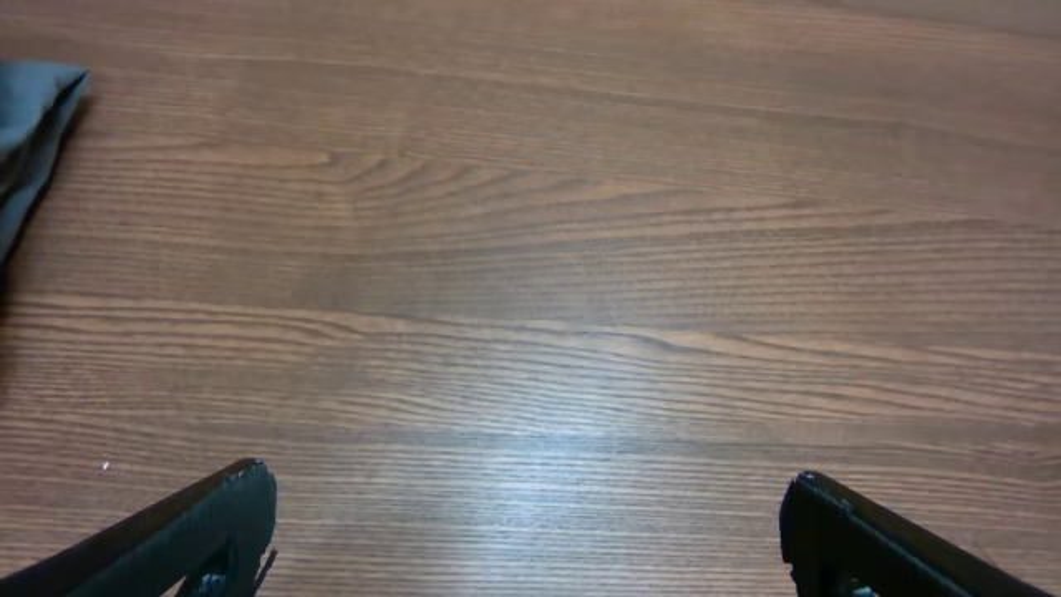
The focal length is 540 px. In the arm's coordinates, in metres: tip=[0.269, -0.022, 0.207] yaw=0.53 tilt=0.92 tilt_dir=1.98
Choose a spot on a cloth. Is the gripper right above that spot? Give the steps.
Cloth: at (42, 85)
Where the gripper would land: (465, 539)
Gap right in the picture ≈ -0.267 m
Gap up in the picture ≈ 0.241 m
Picture right, in the arm's axes = (cos(yaw), sin(yaw)) = (cos(0.53), sin(0.53)) = (0.863, 0.506)
Picture up, in the arm's axes = (-sin(yaw), cos(yaw)) = (-0.506, 0.863)
Move = gap right × picture right + gap up × picture up = -0.267 × (0.863, 0.506) + 0.241 × (-0.506, 0.863) = (-0.352, 0.073) m
New position = tip + move = (0.269, -0.022) + (-0.352, 0.073) = (-0.083, 0.051) m
Length of the move = √((-0.352)² + 0.073²) = 0.359 m
Lined up (within 0.02 m)? 0.359 ≥ 0.02, so no
